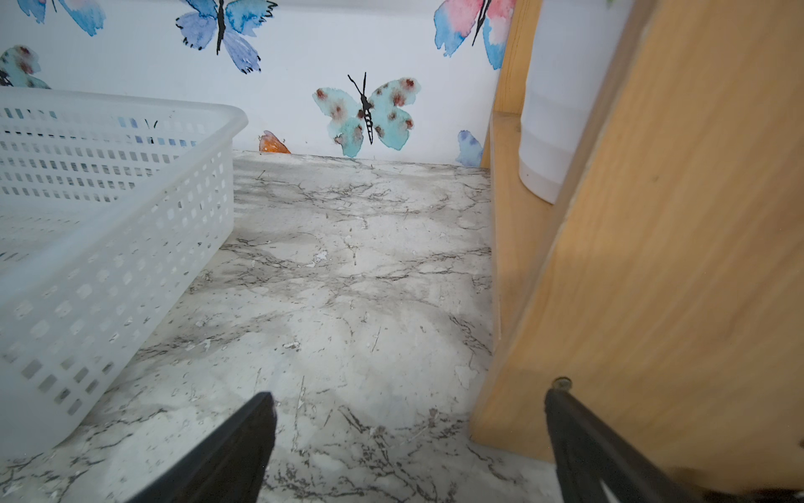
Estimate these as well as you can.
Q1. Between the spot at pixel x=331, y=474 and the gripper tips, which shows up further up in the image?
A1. the gripper tips

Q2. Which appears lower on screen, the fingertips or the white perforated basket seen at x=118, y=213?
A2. the fingertips

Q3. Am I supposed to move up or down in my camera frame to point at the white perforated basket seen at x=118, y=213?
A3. up

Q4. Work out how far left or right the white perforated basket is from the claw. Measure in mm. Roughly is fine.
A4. left: 140

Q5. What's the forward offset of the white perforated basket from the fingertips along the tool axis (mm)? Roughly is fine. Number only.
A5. 65

